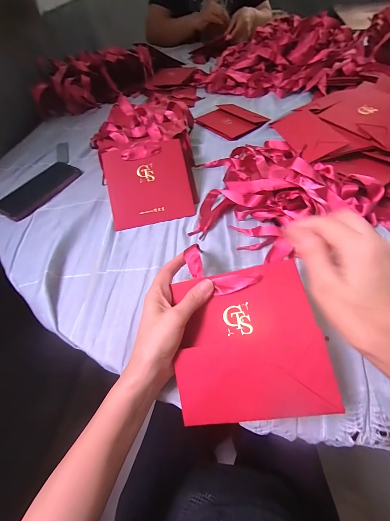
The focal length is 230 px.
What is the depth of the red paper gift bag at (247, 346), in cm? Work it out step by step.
Edge pixels: (274, 247), (273, 419)
Actual size ≈ 17.0 cm
Size in the image = √((274 − 273)² + (419 − 247)²) = 172 px
Depth = focal length × actual size ÷ size in the image = 230 × 17.0 ÷ 172 = 22.7 cm
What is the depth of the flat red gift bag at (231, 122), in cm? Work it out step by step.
Edge pixels: (195, 121), (269, 118)
Actual size ≈ 18.2 cm
Size in the image = √((269 − 195)² + (121 − 118)²) = 74 px
Depth = focal length × actual size ÷ size in the image = 230 × 18.2 ÷ 74 = 56.6 cm
